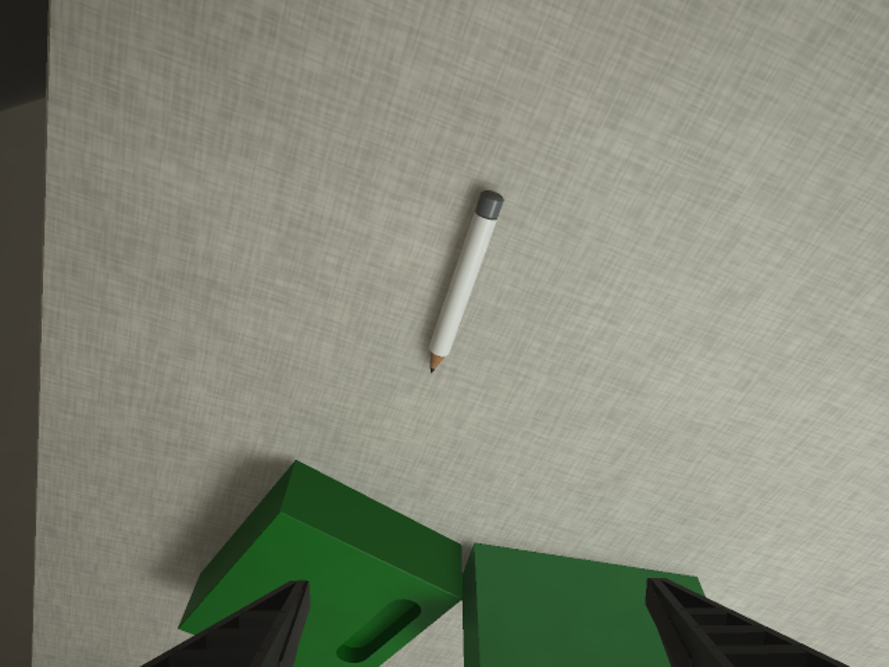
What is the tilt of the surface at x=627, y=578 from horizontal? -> 90°
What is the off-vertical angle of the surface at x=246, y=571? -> 90°
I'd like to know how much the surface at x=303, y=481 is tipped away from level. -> 90°
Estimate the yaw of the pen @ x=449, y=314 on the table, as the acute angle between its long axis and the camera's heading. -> 16°
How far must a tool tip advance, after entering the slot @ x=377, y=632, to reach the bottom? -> 1.0 centimeters
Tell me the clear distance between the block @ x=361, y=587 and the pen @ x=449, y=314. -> 9.7 centimeters
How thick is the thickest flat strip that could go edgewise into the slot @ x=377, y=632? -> 2.1 centimeters
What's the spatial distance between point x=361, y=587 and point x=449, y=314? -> 17.0 centimeters
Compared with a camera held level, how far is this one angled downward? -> 59°
